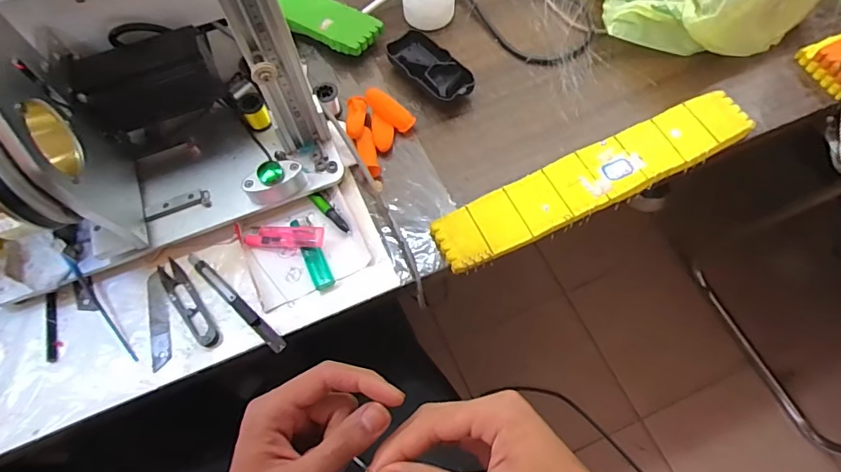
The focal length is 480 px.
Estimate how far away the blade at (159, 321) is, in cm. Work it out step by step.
Edge pixels: (156, 270), (162, 367)
True size parallel to the image plane: about 9.2 cm
Apparent size = sqrt((162 - 156)^2 + (367 - 270)^2) = 97 px
Depth = focal length * true size / apparent size = 480 * 9.2 / 97 = 45.5 cm
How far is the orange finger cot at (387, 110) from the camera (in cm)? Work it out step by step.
Edge pixels: (366, 91), (412, 127)
True size parallel to the image plane: about 6.5 cm
Apparent size = sqrt((412 - 366)^2 + (127 - 91)^2) = 58 px
Depth = focal length * true size / apparent size = 480 * 6.5 / 58 = 53.8 cm
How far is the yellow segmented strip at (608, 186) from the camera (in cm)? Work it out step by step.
Edge pixels: (439, 249), (743, 110)
True size parallel to the image plane: about 34.1 cm
Apparent size = sqrt((743 - 439)^2 + (249 - 110)^2) = 334 px
Depth = focal length * true size / apparent size = 480 * 34.1 / 334 = 49.0 cm
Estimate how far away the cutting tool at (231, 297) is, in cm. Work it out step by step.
Edge pixels: (188, 255), (283, 349)
True size parallel to the image plane: about 12.8 cm
Apparent size = sqrt((283 - 188)^2 + (349 - 255)^2) = 134 px
Depth = focal length * true size / apparent size = 480 * 12.8 / 134 = 45.9 cm
